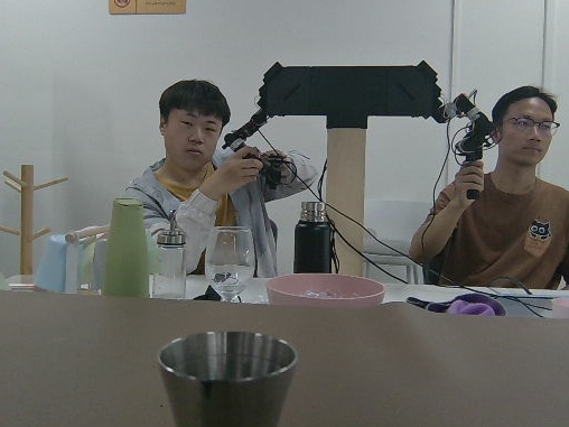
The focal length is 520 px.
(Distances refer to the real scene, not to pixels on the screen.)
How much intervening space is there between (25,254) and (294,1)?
6.292 feet

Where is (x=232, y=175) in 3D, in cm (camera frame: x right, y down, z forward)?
(-12.9, -9.5, 128.4)

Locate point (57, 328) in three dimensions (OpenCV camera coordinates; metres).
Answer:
(-0.250, 0.127, 0.572)

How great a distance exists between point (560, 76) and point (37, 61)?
257.5 cm

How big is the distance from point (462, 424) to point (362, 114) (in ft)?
3.155

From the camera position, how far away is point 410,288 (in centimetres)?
129.6

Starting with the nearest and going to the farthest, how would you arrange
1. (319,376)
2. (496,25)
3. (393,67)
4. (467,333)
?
(319,376) → (467,333) → (393,67) → (496,25)

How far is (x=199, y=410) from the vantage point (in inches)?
7.28

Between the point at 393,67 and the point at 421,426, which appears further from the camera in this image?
the point at 393,67

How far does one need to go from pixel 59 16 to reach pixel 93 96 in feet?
1.487

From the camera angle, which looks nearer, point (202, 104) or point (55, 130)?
point (202, 104)

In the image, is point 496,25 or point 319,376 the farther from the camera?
point 496,25

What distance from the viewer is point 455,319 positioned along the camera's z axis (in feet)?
2.145

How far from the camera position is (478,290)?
4.234 feet

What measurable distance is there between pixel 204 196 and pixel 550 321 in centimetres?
83.2

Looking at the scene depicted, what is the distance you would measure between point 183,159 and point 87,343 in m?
0.962

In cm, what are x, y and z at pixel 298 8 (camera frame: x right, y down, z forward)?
(6.9, -101.4, 254.4)

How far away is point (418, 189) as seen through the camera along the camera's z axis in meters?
2.574

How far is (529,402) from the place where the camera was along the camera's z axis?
16.60 inches

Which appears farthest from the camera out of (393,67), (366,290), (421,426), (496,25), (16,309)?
(496,25)

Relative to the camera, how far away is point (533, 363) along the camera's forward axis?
0.510m

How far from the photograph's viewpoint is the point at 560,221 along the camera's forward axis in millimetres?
1621

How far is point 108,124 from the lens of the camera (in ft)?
8.597
